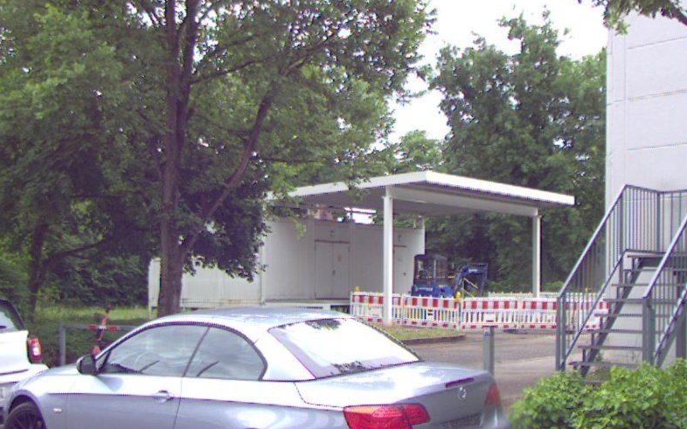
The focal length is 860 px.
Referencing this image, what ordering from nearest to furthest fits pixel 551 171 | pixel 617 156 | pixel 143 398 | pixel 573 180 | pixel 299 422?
pixel 299 422 → pixel 143 398 → pixel 617 156 → pixel 551 171 → pixel 573 180

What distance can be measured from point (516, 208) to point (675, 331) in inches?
1088

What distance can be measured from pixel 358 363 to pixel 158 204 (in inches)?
446

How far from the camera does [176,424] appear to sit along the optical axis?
5632mm

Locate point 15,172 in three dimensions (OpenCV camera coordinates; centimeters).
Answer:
(-669, -84, 1712)

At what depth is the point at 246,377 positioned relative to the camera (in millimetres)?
5402

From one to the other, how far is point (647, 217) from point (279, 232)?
785 inches

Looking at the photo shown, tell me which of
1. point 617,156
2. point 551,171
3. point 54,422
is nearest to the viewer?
point 54,422

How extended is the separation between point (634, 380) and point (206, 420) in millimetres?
3780

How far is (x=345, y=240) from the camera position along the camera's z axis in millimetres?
35195

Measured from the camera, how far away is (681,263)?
37.0ft

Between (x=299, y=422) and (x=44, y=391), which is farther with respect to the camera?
(x=44, y=391)

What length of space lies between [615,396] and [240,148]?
10.9m

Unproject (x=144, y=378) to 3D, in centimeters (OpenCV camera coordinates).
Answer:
(-142, 112, 595)

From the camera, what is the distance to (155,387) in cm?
589

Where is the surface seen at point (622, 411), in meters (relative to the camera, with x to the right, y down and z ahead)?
(2.21, 1.51, 6.98)

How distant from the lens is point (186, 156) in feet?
56.7

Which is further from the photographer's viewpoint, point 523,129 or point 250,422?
point 523,129

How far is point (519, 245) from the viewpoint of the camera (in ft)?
133

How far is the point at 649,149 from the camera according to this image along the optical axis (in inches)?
535

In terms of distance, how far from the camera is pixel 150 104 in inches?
619

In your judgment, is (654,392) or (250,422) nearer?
(250,422)

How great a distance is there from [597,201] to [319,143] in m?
6.32
